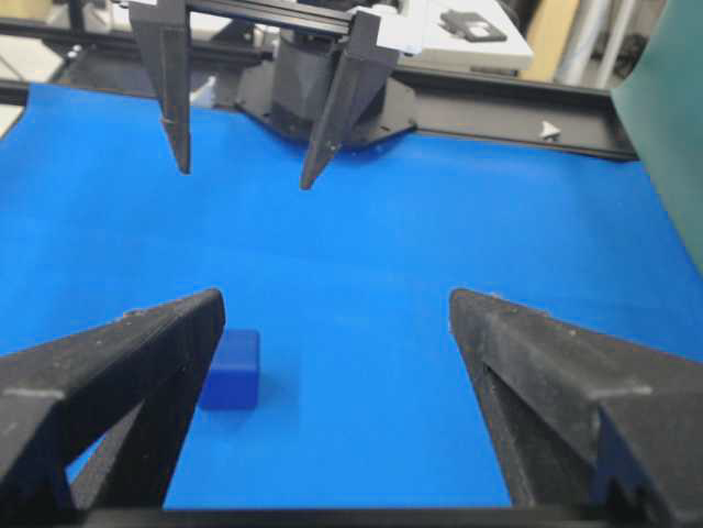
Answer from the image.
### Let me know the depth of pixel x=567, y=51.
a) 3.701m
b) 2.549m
b) 2.549m

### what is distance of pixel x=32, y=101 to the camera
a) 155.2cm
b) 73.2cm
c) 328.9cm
b) 73.2cm

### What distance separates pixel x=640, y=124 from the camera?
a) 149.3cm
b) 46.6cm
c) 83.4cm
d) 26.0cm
c) 83.4cm

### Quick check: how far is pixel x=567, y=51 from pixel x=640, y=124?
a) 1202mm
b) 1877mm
b) 1877mm

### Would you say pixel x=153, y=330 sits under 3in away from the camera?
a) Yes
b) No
b) No

